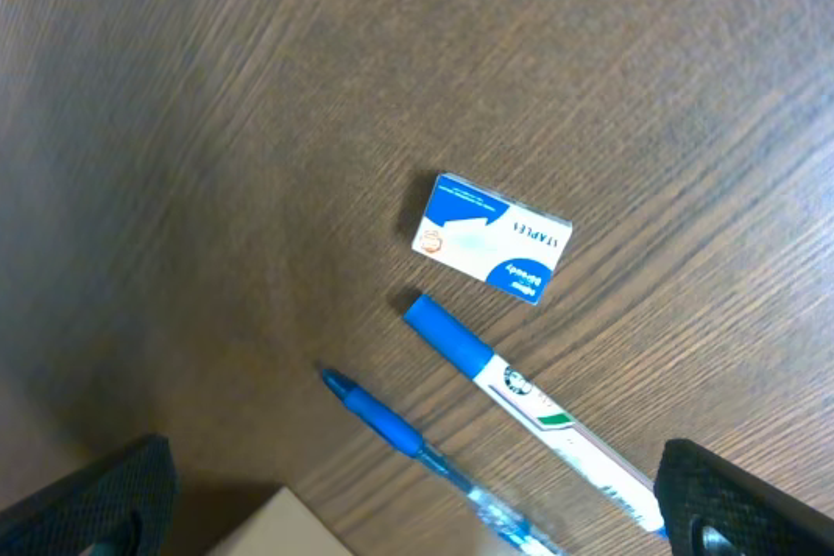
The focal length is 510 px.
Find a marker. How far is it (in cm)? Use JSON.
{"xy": [558, 430], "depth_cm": 19.9}
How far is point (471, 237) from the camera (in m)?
0.186
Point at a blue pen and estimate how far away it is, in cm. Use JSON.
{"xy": [504, 519], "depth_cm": 22.6}
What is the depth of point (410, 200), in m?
0.207
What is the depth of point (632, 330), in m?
0.195
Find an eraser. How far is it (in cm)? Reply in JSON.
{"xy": [496, 239], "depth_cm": 18.4}
